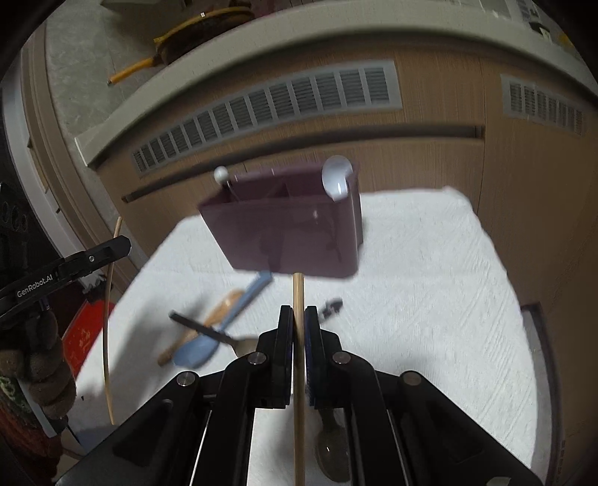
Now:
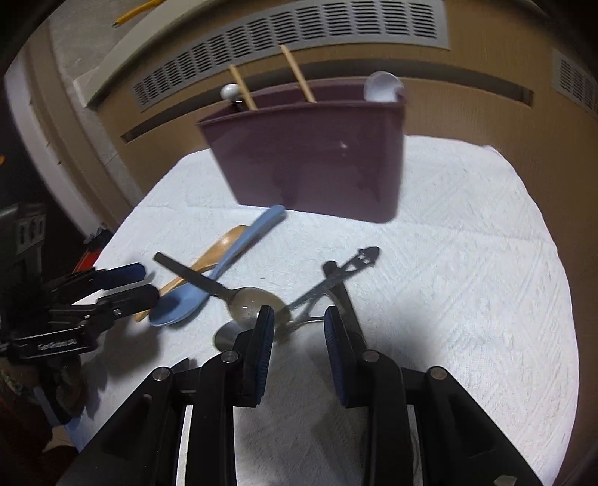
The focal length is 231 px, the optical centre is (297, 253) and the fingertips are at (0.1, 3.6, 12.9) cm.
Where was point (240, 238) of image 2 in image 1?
[239, 301]
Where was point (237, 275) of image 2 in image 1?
[239, 328]
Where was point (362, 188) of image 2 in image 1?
[330, 249]
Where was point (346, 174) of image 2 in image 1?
[318, 238]
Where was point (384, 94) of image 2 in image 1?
[337, 180]
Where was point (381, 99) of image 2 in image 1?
[333, 189]
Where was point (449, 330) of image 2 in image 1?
[397, 354]
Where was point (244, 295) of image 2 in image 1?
[245, 342]
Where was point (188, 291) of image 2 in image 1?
[202, 341]
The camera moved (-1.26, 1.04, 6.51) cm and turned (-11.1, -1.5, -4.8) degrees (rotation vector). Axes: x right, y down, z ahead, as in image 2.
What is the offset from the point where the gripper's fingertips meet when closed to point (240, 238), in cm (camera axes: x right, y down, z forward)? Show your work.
Same point in image 1: (239, 301)
Lens distortion: too large to triangulate
Depth ≈ 19.6 cm
Right of the camera ≈ -5.0 cm
Down from the camera ≈ -1.3 cm
From the fingertips = (right, down, depth) - fingertips = (-5.0, -1.3, 19.6) - (0.1, 3.6, 12.9) = (-5.1, -4.9, 6.7) cm
Between the fingers? no
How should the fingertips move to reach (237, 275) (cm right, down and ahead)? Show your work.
Same point in image 1: (239, 328)
Lens distortion: small
With the camera's turn undone = (239, 328) rotated by (11.1, 1.5, 4.8) degrees = (244, 276)
Shift in x = 244 - 237 = 7 px, too small to triangulate
Depth ≈ 18.8 cm
Right of the camera ≈ -5.1 cm
Down from the camera ≈ 1.8 cm
From the fingertips = (right, down, depth) - fingertips = (-5.1, 1.8, 18.8) - (0.1, 3.6, 12.9) = (-5.2, -1.8, 5.9) cm
Between the fingers? no
